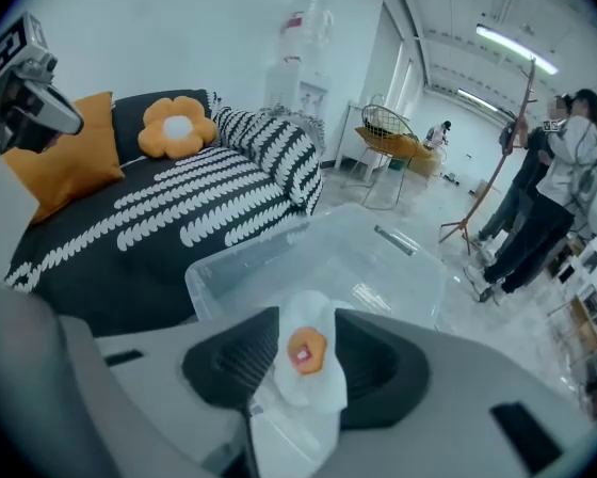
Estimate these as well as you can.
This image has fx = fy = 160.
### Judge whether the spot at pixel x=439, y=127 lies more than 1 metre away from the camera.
yes

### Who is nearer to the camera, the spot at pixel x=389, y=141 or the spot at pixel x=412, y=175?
the spot at pixel x=389, y=141

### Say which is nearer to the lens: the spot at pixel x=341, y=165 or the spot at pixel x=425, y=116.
the spot at pixel x=341, y=165

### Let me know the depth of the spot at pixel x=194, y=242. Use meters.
around 0.32 metres

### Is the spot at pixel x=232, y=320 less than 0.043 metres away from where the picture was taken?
no

